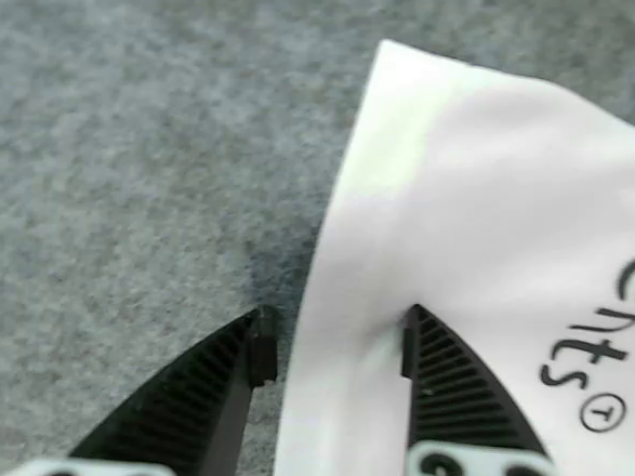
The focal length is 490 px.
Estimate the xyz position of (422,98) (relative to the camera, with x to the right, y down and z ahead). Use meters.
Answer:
(0.019, -0.025, 0.088)

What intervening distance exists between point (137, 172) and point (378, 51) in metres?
0.049

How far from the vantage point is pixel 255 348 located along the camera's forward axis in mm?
106

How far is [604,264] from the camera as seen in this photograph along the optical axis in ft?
0.348

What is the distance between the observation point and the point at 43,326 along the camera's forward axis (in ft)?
0.351

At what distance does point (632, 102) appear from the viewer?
9.0 centimetres

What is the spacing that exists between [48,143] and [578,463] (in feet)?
0.471

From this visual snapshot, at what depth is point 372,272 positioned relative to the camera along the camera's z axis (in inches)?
4.04

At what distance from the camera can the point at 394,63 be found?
0.085 meters

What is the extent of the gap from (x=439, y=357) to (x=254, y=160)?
5.3cm

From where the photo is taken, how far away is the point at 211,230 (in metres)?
0.098

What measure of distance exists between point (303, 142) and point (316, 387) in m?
0.059

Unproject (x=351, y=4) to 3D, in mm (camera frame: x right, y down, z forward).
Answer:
(5, -38, 81)

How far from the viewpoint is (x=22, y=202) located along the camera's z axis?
94 millimetres

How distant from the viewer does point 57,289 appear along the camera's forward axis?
0.337ft

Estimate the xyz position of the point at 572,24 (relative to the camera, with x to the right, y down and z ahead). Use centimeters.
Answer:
(4.3, -3.6, 8.4)

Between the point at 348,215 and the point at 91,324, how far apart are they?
61 mm

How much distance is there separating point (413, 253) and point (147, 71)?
0.061 metres
